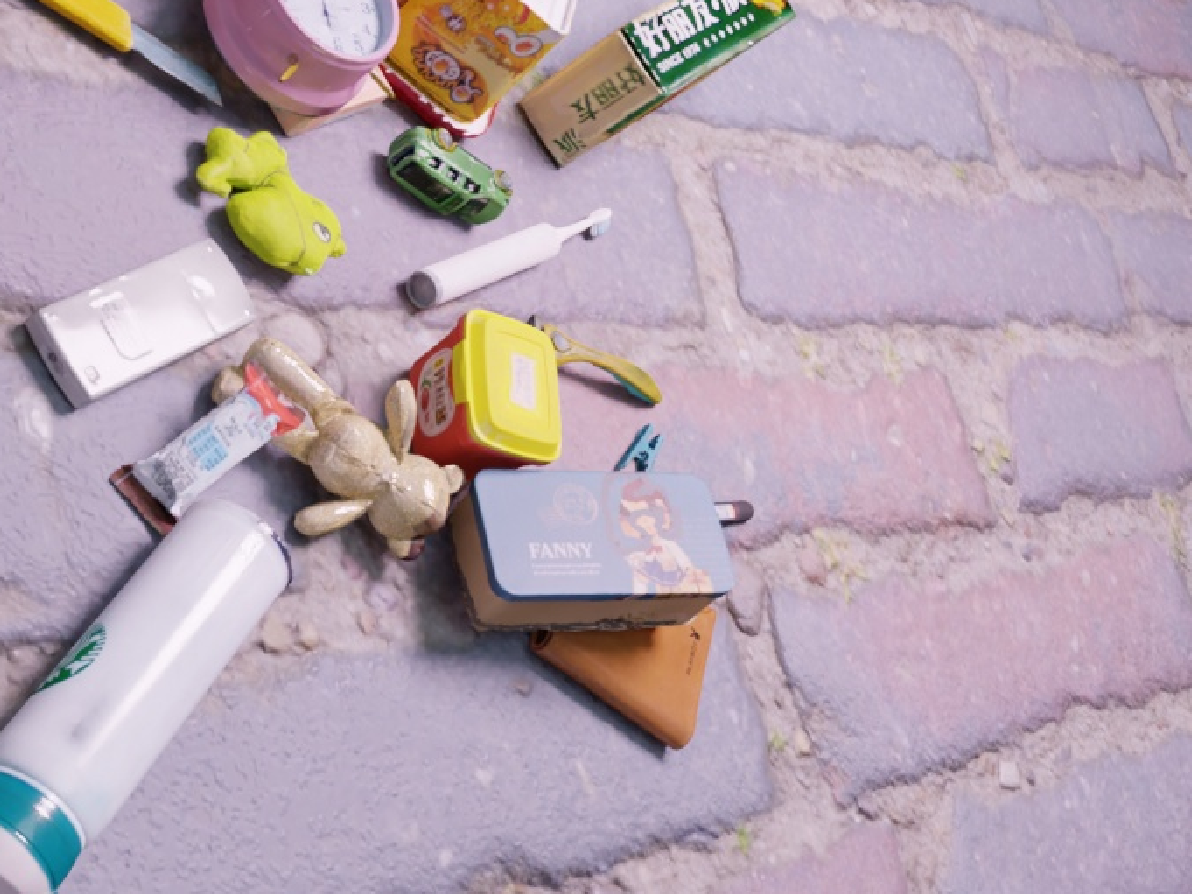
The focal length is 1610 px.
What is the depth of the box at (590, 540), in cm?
98.4
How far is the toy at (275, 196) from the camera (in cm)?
96.6
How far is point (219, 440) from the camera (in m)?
0.849
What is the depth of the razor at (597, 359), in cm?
112.3
